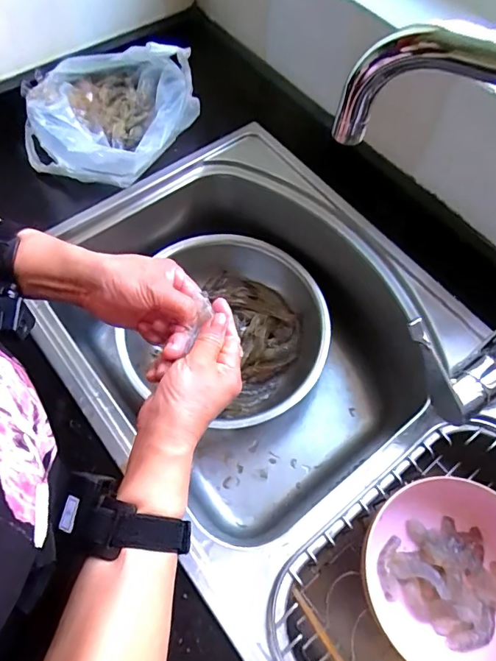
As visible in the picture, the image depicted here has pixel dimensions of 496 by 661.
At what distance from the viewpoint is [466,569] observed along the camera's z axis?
0.483 meters

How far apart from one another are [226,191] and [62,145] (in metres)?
0.242

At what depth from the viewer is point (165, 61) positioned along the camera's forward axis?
2.201ft

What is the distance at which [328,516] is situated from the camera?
1.551ft

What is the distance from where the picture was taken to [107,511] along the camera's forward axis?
30.8cm

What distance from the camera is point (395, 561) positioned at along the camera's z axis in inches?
19.68

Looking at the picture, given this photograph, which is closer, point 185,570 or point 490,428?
point 185,570

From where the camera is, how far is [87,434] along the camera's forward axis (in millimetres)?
496

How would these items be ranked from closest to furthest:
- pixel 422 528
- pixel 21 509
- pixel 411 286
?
pixel 21 509 → pixel 422 528 → pixel 411 286

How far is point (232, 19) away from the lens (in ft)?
2.304

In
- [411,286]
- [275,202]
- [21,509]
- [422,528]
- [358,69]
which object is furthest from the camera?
[275,202]

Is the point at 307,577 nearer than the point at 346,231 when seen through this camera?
Yes

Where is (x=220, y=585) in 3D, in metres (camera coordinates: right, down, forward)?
(-0.027, 0.246, 0.437)

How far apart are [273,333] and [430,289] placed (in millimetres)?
268

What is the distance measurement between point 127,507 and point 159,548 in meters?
0.034

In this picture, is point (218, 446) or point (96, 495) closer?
point (96, 495)

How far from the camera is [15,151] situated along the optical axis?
900 millimetres

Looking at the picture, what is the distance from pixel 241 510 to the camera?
0.643 meters

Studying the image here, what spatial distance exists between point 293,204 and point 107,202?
27.5 centimetres

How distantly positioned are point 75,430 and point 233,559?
217 millimetres

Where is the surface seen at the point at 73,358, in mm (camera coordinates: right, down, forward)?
(-208, 34, 541)

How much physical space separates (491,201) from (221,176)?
39.3cm

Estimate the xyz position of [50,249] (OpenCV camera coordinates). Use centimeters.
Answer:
(-17.0, -7.0, 39.1)
